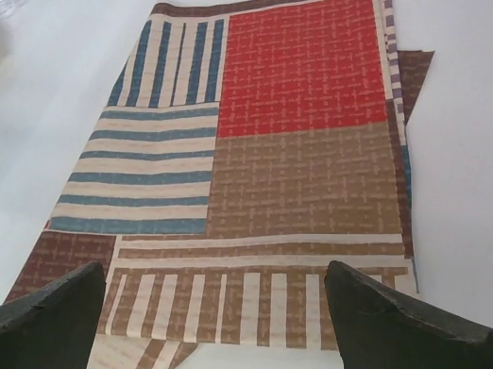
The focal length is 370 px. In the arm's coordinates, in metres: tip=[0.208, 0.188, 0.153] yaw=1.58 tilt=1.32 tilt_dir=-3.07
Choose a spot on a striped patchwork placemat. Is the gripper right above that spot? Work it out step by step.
Striped patchwork placemat: at (244, 162)
Going straight down, the gripper lands at: (262, 323)
Offset right in the picture ≈ -0.011 m
Offset up in the picture ≈ 0.149 m
Picture right, in the arm's axes = (cos(yaw), sin(yaw)) = (cos(1.58), sin(1.58)) = (-0.009, 1.000)
Picture up, in the arm's axes = (-sin(yaw), cos(yaw)) = (-1.000, -0.009)
Move = offset right · picture right + offset up · picture up = -0.011 · (-0.009, 1.000) + 0.149 · (-1.000, -0.009) = (-0.149, -0.012) m
New position = tip + move = (0.208, 0.188) + (-0.149, -0.012) = (0.059, 0.176) m
Length of the move = √((-0.149)² + (-0.012)²) = 0.149 m
Lined up (within 0.02 m)? 0.149 ≥ 0.02, so no
